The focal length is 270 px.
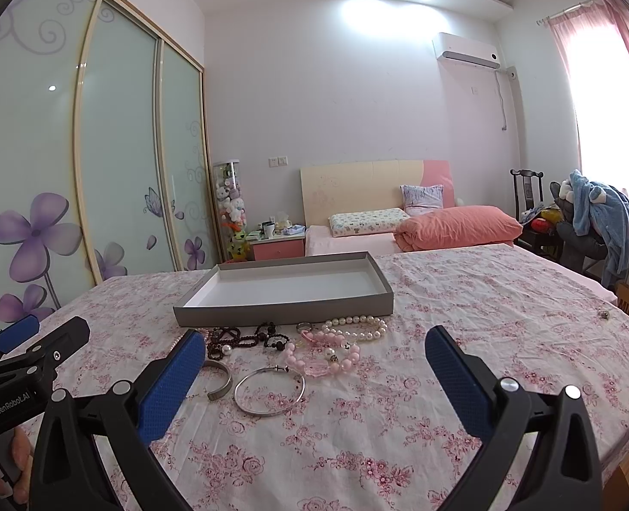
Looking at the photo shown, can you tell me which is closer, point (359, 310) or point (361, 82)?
point (359, 310)

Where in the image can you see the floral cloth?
(445, 318)

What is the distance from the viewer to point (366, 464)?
0.474ft

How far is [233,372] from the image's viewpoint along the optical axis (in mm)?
264

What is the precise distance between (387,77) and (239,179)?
174.2 centimetres

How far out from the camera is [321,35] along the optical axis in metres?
1.960

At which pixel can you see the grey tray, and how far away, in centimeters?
[286,309], 34.6 centimeters

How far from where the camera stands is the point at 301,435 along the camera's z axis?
180mm

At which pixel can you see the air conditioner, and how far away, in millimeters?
[466, 53], 1837 millimeters

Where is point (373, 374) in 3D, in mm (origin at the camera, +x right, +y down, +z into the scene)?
(59, 120, 244)

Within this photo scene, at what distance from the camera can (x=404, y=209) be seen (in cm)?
227.8

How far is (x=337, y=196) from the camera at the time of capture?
2354 mm

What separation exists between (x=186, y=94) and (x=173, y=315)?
2199mm

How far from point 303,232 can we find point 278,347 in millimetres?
1984

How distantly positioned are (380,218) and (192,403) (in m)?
1.997

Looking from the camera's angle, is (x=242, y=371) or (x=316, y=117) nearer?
(x=242, y=371)

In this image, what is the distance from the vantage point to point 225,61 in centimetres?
202.2

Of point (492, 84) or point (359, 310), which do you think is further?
point (492, 84)

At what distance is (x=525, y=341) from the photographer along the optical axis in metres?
0.230

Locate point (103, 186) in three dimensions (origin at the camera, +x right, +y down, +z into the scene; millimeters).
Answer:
(-1046, -340, 970)
